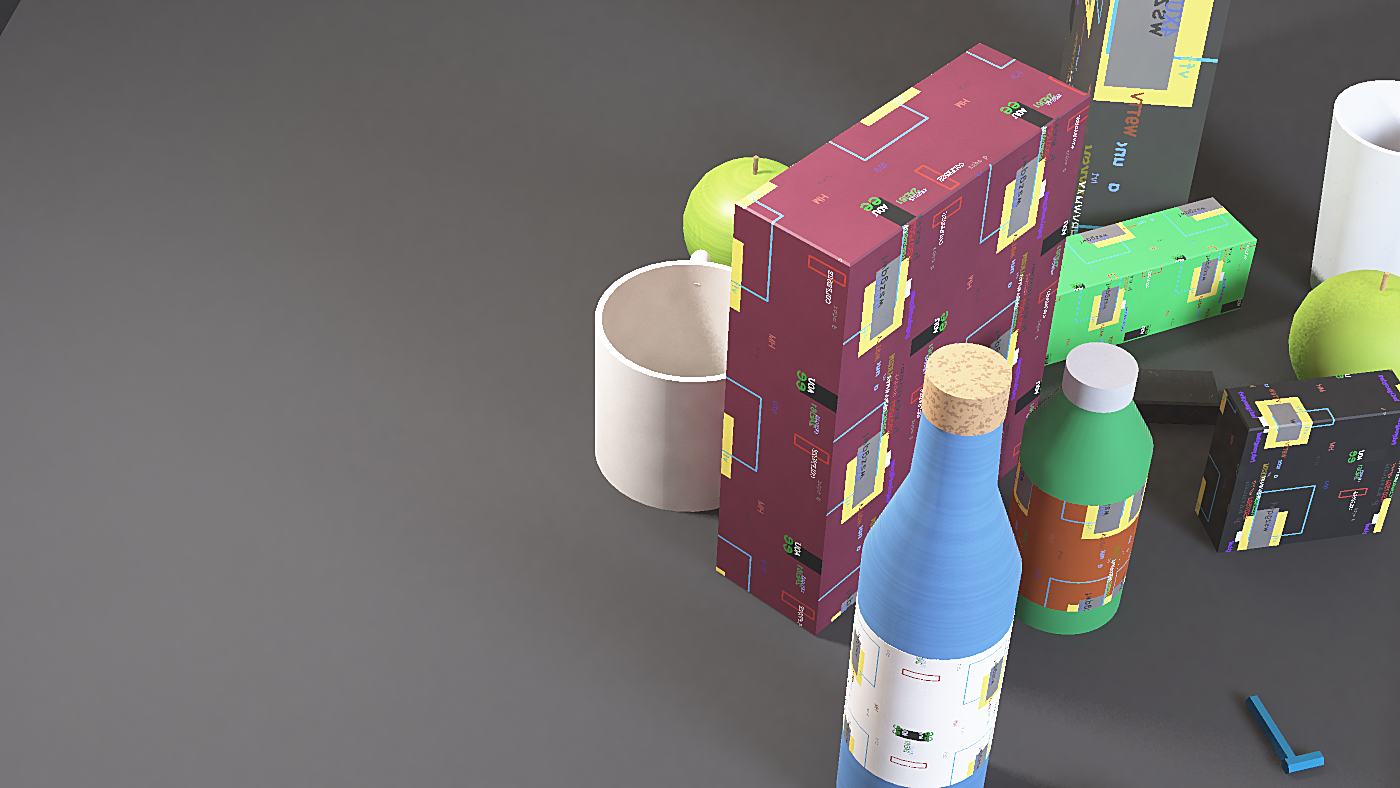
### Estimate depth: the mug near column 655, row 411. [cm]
103.0 cm.

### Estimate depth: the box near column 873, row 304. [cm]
90.3 cm.

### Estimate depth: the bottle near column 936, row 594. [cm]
83.0 cm.

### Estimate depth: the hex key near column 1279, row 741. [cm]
96.6 cm.

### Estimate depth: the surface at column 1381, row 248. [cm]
115.9 cm.

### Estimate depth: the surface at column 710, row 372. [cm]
112.0 cm.

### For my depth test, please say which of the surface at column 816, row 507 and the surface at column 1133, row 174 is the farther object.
The surface at column 1133, row 174.

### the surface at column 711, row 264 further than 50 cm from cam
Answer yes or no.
Yes.

